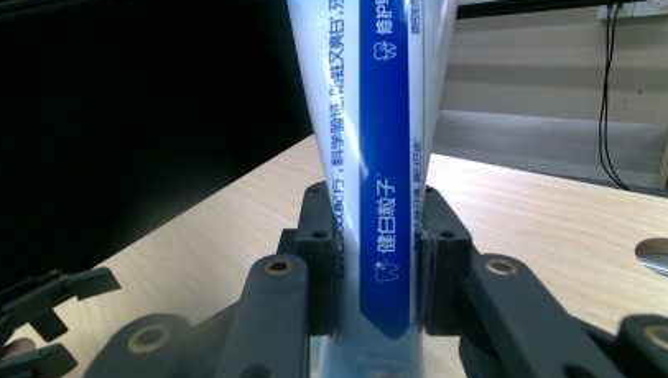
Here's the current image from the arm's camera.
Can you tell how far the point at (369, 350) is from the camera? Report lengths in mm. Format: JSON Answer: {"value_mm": 79}
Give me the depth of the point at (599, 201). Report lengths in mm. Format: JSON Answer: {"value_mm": 365}
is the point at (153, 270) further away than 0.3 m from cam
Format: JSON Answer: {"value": true}
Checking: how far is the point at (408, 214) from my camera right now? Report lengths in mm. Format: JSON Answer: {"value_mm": 76}
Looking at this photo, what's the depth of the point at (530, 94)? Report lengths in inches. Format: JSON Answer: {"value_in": 51.5}
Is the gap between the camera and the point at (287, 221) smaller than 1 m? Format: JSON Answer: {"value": true}
